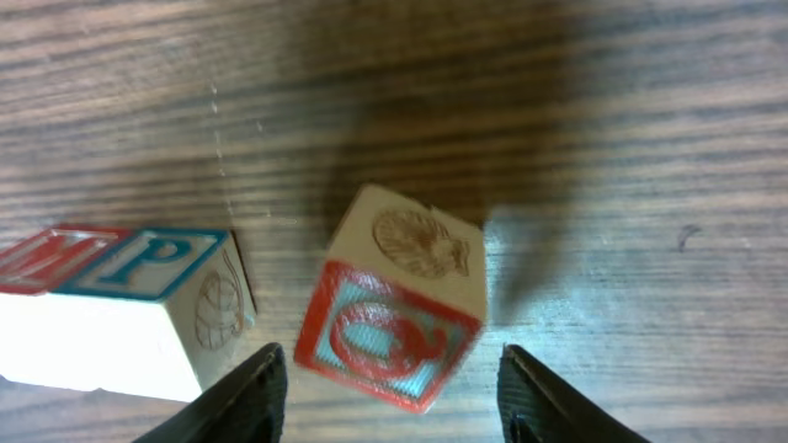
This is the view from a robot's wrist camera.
Q: If we keep only the pixel columns to the left of the cube at x=127, y=308's center, is the block at x=395, y=315's center kept?
A: no
Q: Supposing the image were spun a quarter turn twice, would the block at x=395, y=315 lie to the left or right of the cube at x=127, y=308?
A: left
